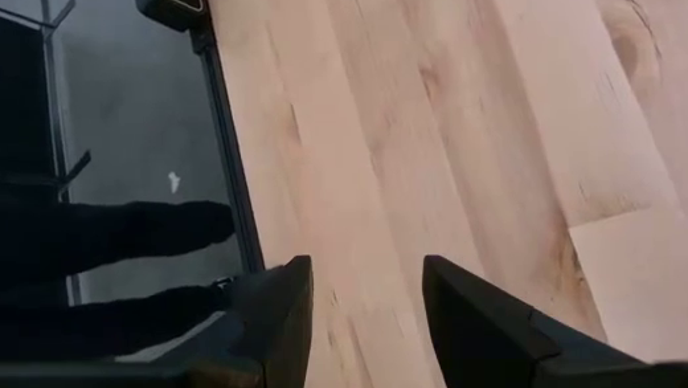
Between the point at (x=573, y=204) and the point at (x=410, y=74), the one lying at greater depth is the point at (x=410, y=74).
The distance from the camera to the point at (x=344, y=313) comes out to 272mm.
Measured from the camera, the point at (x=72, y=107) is 1974mm away.
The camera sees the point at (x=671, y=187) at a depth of 193mm.
